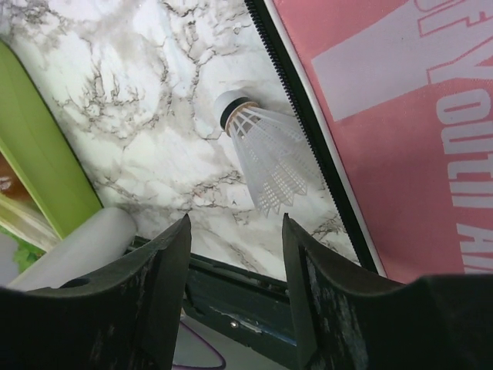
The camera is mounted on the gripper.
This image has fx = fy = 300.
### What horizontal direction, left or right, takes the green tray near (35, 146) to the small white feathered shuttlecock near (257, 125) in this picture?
Right.

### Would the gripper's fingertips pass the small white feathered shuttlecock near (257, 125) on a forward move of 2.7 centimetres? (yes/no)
No.

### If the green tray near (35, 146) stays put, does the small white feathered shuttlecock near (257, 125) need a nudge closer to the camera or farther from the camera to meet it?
Farther.

